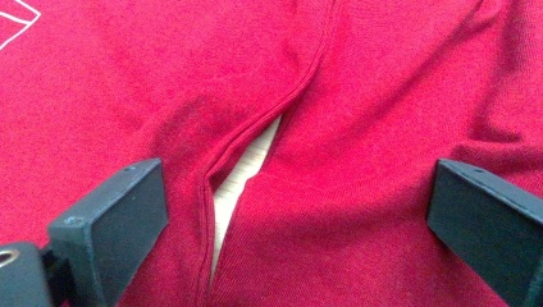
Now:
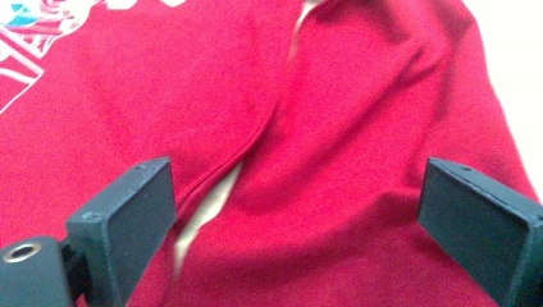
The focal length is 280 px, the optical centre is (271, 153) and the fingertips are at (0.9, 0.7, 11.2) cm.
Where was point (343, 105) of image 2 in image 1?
[395, 58]
